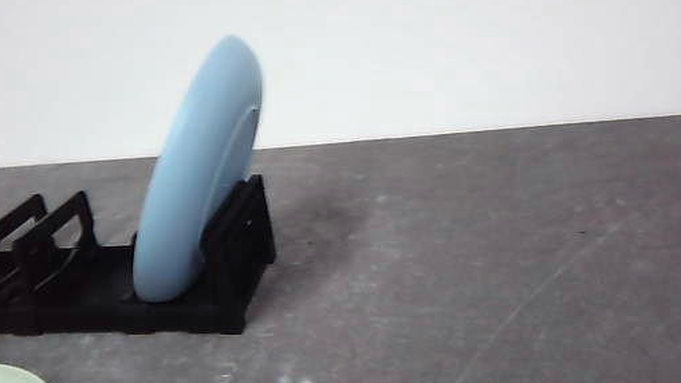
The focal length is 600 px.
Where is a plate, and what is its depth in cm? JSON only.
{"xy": [205, 157], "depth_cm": 36.4}
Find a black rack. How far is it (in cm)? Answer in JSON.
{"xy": [38, 287], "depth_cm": 47.6}
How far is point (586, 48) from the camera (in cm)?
67.1
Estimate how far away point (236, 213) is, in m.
0.424
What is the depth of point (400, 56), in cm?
71.5
